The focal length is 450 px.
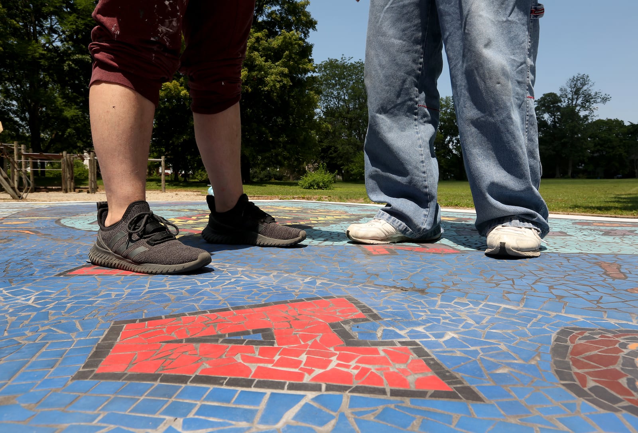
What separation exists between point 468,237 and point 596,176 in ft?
255

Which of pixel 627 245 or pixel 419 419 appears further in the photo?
pixel 627 245

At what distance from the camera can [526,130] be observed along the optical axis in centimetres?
210

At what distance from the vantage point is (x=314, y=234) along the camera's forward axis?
2.47 m

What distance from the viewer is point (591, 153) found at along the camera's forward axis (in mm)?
64125

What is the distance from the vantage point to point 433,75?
94.7 inches

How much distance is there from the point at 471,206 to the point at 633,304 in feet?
21.8

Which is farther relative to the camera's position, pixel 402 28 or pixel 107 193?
pixel 402 28

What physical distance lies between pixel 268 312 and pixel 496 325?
499 millimetres

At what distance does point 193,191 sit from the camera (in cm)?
1482

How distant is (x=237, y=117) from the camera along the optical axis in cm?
212

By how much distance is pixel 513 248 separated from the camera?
1717 mm

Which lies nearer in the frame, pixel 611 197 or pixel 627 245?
pixel 627 245

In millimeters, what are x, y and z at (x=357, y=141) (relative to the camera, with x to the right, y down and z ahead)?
(3847, -7593, 45281)

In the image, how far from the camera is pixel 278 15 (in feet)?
84.0

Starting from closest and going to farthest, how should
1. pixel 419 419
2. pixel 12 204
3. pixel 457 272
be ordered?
pixel 419 419 < pixel 457 272 < pixel 12 204

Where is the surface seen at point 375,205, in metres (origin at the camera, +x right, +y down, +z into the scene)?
(0.62, -0.11, 4.87)

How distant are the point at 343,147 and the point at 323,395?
44015 millimetres

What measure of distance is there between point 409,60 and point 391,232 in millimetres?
885

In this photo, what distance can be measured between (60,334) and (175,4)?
1.23 meters

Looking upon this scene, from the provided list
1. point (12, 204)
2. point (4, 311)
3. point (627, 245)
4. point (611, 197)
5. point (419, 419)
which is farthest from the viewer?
point (611, 197)

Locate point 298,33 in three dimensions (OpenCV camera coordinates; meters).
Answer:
(-1.13, -10.23, 25.14)

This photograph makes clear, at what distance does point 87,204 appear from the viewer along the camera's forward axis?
185 inches
